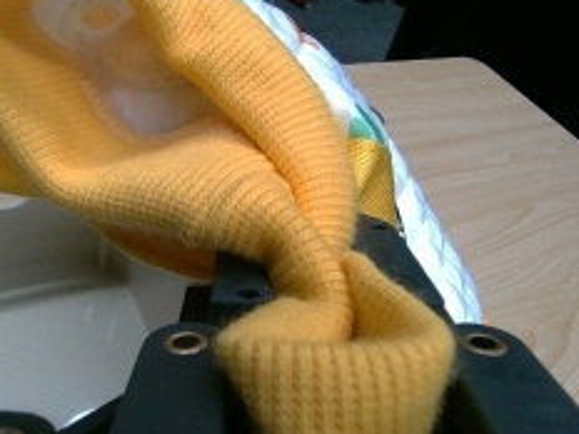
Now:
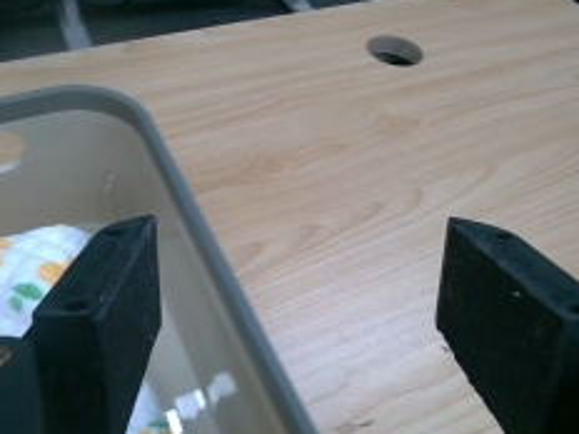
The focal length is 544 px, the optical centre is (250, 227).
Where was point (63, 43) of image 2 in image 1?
hidden
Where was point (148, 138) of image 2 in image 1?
hidden
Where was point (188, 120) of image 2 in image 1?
hidden
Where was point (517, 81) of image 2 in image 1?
[464, 154]
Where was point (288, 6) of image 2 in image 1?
hidden
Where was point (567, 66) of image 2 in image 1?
[505, 144]
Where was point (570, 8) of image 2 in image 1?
[509, 92]
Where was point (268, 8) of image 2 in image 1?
hidden
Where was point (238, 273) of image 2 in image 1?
hidden
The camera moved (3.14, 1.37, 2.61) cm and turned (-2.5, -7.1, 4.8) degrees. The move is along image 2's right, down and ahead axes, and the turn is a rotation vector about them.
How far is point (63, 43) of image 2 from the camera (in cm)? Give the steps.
In image 1: hidden, so can't triangulate
Estimated depth: about 157.9 cm
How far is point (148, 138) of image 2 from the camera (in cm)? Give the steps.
In image 1: hidden, so can't triangulate
Estimated depth: about 23.7 cm
